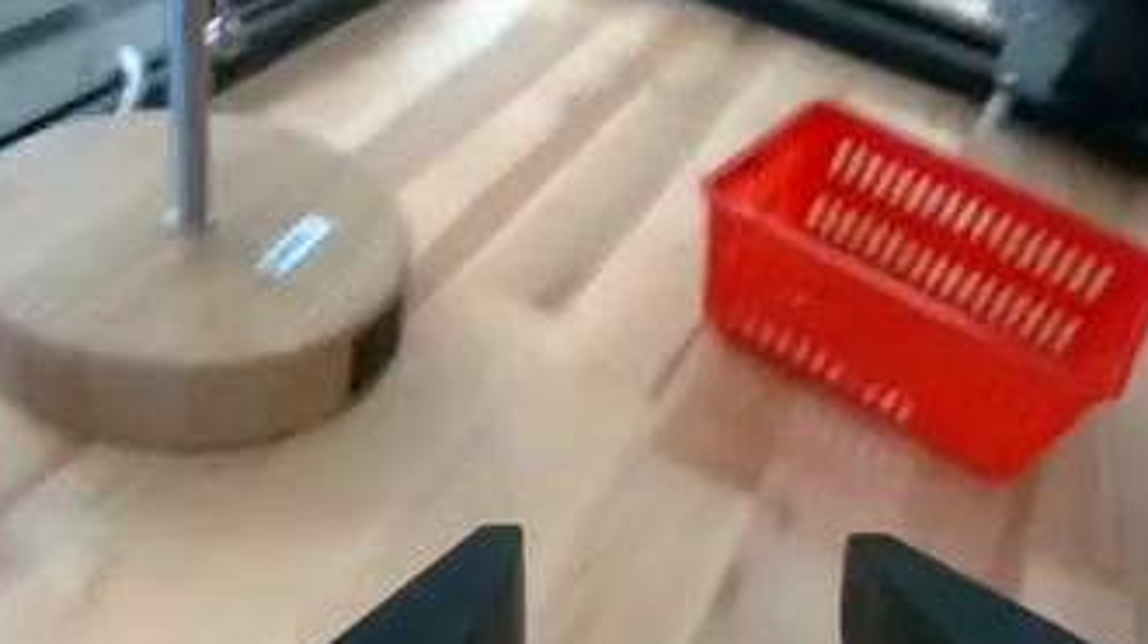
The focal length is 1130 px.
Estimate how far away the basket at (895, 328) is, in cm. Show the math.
True span ≈ 15.3 cm
Edges: (708, 185), (1119, 391)
Span in pixels = √((1119 - 708)² + (391 - 185)²) = 460 px
Distance from the camera = focal length · true span / span in pixels = 1130 · 15.3 / 460 = 37.6 cm
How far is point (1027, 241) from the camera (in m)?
0.432
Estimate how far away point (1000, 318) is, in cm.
44.6
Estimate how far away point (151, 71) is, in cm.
44.6
